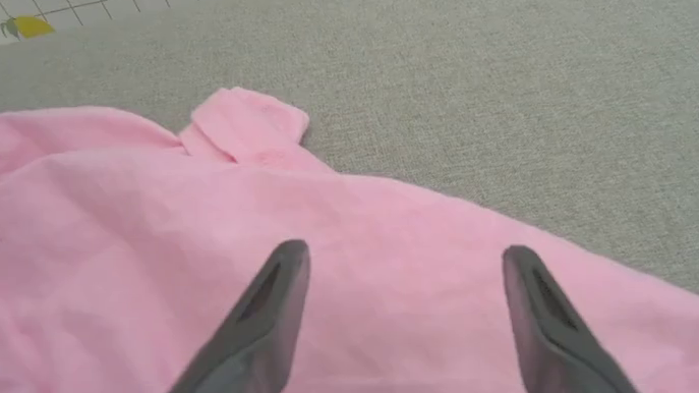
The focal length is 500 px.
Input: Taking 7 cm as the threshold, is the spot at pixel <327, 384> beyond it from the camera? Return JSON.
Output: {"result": true}
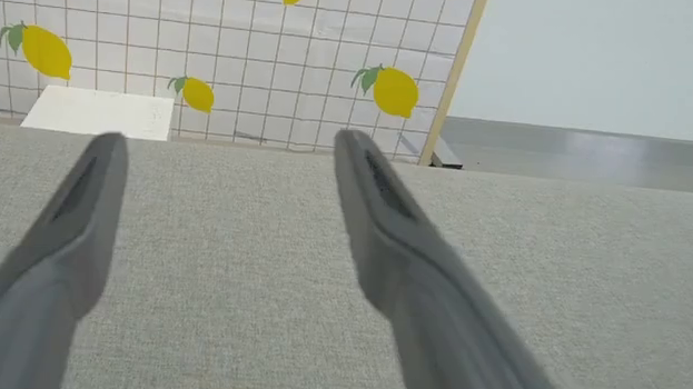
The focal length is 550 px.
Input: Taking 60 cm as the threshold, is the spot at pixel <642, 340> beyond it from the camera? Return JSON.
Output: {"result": false}
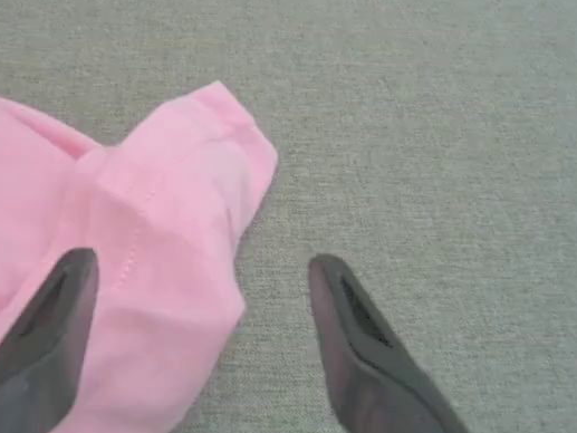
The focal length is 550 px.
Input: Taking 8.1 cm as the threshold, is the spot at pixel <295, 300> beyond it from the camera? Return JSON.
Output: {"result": true}
